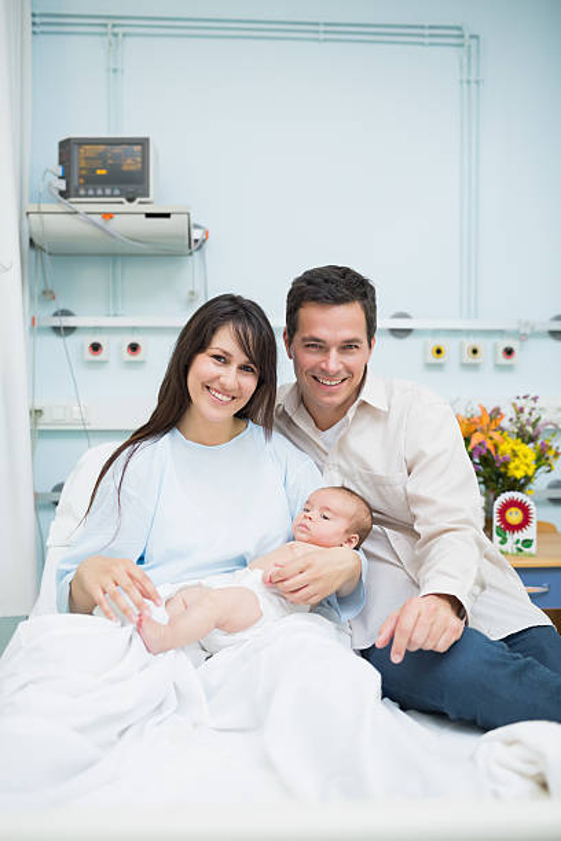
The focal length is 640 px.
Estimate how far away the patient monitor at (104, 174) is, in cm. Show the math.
Opposite edges: (58, 166), (150, 166)
True size ≈ 36.1 cm
Size in the image = 150 − 58 = 92 px
Depth = focal length × true size ÷ size in the image = 640 × 36.1 ÷ 92 = 251.1 cm
